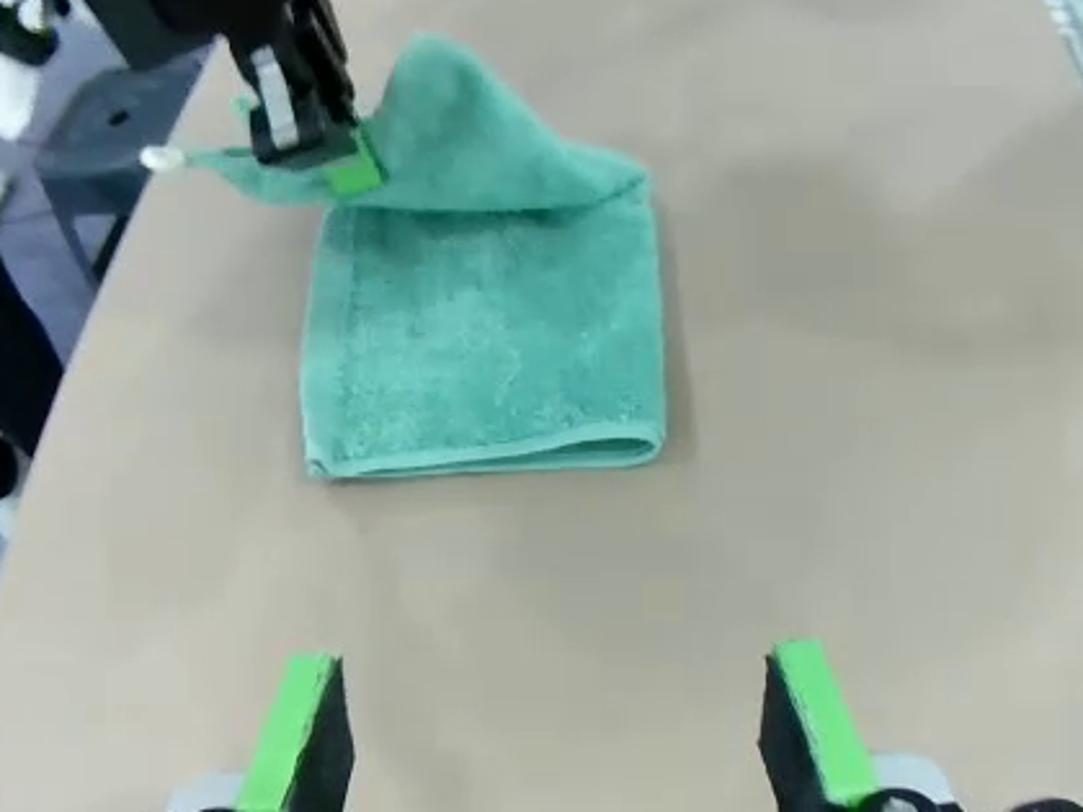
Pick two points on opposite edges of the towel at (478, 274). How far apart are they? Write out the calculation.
Physical span ~ 19.2 cm
Opposite edges: (303, 351), (650, 199)
Span in the image = sqrt((650 - 303)**2 + (351 - 199)**2) = 379 px
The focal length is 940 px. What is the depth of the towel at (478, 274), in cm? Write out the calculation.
Distance = focal length * physical span / span in the image = 940 * 19.2 / 379 = 47.6 cm
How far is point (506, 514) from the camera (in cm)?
40.7
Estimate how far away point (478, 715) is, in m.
0.364
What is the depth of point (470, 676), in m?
0.372
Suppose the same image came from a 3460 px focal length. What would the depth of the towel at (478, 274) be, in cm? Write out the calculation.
Distance = focal length * physical span / span in the image = 3460 * 19.2 / 379 = 175.3 cm
